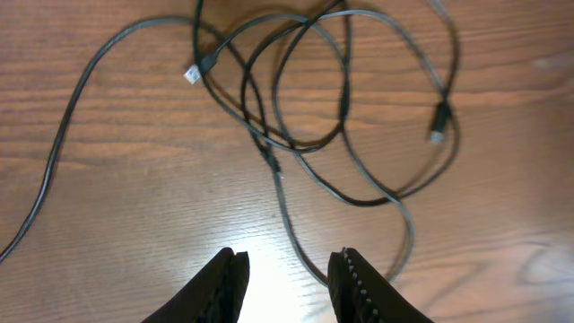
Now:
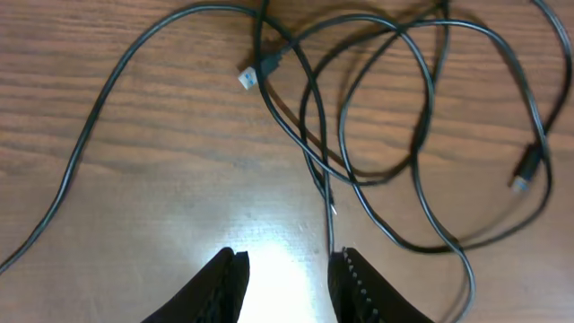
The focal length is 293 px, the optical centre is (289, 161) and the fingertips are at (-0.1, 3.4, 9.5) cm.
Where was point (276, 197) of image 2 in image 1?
[231, 172]
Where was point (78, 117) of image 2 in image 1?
[52, 123]
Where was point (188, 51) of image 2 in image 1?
[141, 59]
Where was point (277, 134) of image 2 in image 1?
[224, 118]
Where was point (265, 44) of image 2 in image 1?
[202, 46]
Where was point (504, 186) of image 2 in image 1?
[423, 140]
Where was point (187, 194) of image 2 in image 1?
[155, 178]
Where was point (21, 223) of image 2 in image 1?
[10, 221]
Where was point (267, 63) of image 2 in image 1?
[206, 61]
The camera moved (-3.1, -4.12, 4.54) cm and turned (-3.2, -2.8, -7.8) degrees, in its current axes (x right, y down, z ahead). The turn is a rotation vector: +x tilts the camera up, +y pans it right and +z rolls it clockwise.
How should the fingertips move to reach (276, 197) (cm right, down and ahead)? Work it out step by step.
Same point in image 1: (231, 172)
Lens distortion: small
Without the rotation = (231, 172) rotated by (3.2, 2.8, 7.8) degrees = (246, 149)
Shift in y = 149 - 197 = -48 px
Pixels from centre = 149 - 161 = -12 px
Depth = (focal length * move down - pixels from centre * move ahead) / shift = (293 * (-4.12) - (-12) * 4.54) / (-48) = (-1207.16 - (-54.48)) / (-48) = -1152.68 / (-48) = 24.0 cm
Right of the camera = (x - centre x) * depth / focal length = (276 - 289) * 24.0 / 293 = -1.1 cm
Down from the camera = (y - centre y) * depth / focal length = (197 - 161) * 24.0 / 293 = 2.9 cm
From the fingertips = (right, down, depth) - fingertips = (-1.1, 2.9, 24.0) - (-0.1, 3.4, 9.5) = (-1.0, -0.5, 14.5) cm
Between the fingers? no
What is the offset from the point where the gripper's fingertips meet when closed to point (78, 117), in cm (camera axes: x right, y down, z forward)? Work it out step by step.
Same point in image 1: (52, 123)
Lens distortion: small
Without the rotation = (52, 123) rotated by (3.2, 2.8, 7.8) degrees = (80, 78)
Shift in y = 78 - 117 = -39 px
Pixels from centre = 78 - 161 = -83 px
Depth = (focal length * move down - pixels from centre * move ahead) / shift = (293 * (-4.12) - (-83) * 4.54) / (-39) = (-1207.16 - (-376.82)) / (-39) = -830.34 / (-39) = 21.3 cm
Right of the camera: about -15.5 cm
Down from the camera: about -3.2 cm
From the fingertips = (right, down, depth) - fingertips = (-15.5, -3.2, 21.3) - (-0.1, 3.4, 9.5) = (-15.4, -6.6, 11.8) cm
Between the fingers? no
